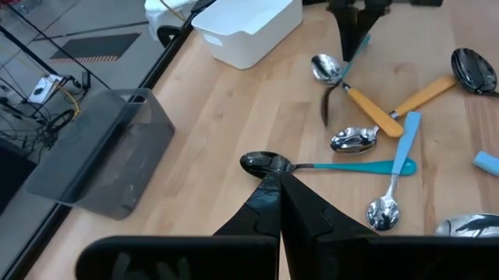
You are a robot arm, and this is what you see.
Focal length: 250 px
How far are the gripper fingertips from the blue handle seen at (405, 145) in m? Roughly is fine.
approx. 0.24 m

